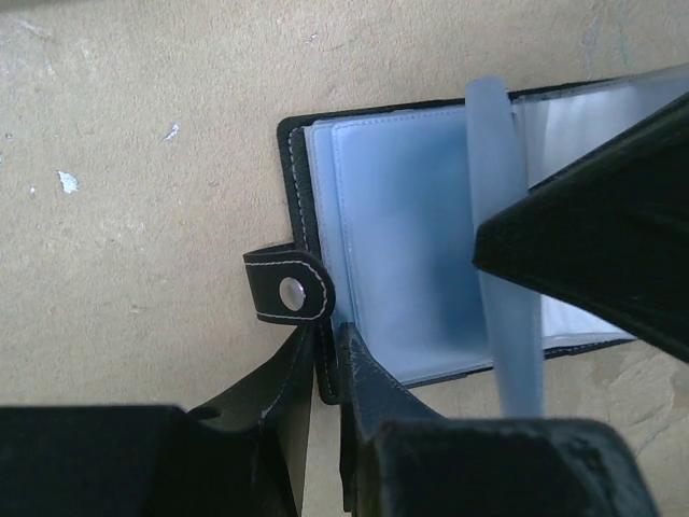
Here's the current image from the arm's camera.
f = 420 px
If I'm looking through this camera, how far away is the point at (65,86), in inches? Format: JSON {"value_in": 5.1}
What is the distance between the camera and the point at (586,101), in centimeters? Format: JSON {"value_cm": 14.8}
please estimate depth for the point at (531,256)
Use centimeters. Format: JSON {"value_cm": 9.4}
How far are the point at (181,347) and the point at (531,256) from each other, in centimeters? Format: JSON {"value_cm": 11.8}
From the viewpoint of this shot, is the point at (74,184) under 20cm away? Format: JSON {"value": true}
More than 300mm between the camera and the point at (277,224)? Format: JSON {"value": false}
